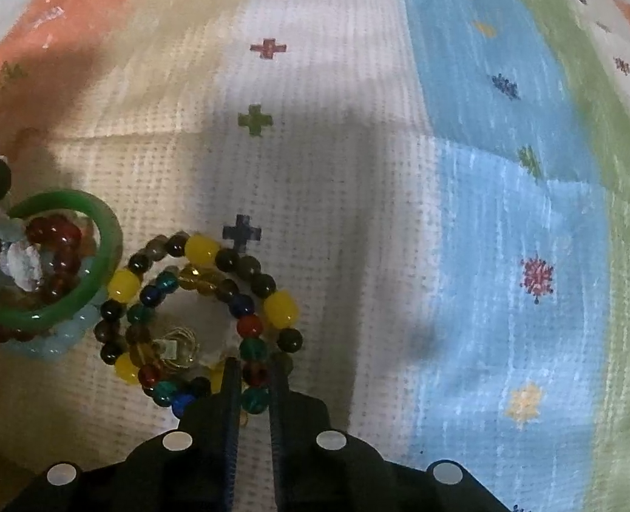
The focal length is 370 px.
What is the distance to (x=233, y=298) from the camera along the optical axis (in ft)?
0.461

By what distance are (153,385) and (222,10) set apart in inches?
8.66

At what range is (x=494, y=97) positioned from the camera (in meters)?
0.184

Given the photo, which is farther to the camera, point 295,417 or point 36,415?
point 36,415

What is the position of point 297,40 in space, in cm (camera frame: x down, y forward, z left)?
(-12.3, 18.8, 0.6)

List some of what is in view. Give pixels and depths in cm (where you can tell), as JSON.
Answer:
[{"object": "green bangle", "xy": [107, 245]}, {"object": "striped cloth", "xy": [474, 127], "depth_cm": 17.4}, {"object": "multicoloured bead bracelet", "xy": [201, 249]}]

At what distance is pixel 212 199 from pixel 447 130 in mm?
118

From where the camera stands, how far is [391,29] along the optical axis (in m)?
0.197

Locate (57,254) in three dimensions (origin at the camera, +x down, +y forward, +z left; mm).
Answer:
(-2, 136, 112)

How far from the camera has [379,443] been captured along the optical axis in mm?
129

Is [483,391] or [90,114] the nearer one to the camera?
[483,391]

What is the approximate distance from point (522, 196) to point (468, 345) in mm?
80

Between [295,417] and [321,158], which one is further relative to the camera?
[321,158]

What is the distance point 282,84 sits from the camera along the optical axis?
176 mm

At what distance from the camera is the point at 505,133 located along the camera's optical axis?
0.577 ft

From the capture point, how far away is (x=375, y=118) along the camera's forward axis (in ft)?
0.557

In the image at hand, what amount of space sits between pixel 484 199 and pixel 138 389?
0.173m

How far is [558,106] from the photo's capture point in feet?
0.626
